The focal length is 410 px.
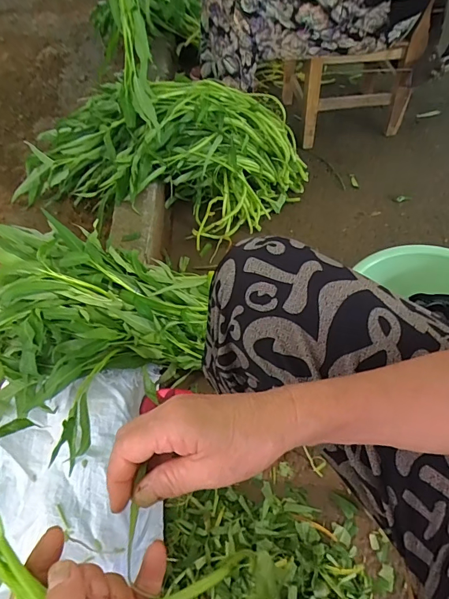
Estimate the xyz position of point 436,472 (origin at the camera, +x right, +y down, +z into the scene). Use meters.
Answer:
(0.168, 0.138, 0.323)

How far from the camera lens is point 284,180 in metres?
1.144

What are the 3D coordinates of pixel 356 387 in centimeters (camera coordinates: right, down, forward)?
(9.1, 6.1, 28.0)

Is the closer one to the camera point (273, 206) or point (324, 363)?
point (324, 363)

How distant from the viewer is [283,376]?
1.199 feet

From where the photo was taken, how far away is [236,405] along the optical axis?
267 mm

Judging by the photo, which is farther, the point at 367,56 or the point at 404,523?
the point at 367,56

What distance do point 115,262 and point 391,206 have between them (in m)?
0.793

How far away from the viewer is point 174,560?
0.633 meters

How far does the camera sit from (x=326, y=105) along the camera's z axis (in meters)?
1.281

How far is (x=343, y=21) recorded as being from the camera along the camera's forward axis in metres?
1.003

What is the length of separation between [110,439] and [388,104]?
1280mm

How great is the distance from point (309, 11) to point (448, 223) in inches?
24.85

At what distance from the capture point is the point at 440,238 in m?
1.029

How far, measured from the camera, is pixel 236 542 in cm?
63.2

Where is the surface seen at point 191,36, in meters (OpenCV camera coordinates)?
(-0.130, -1.051, 1.622)

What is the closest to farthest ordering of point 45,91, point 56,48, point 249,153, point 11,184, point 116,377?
point 116,377, point 249,153, point 11,184, point 45,91, point 56,48

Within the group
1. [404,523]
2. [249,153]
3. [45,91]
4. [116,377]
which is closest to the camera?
[404,523]

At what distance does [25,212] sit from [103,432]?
75.9 centimetres

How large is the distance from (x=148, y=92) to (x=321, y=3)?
0.492 m

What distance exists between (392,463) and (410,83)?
118.9cm

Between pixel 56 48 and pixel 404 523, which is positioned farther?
pixel 56 48

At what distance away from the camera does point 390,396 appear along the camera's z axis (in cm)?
28.2
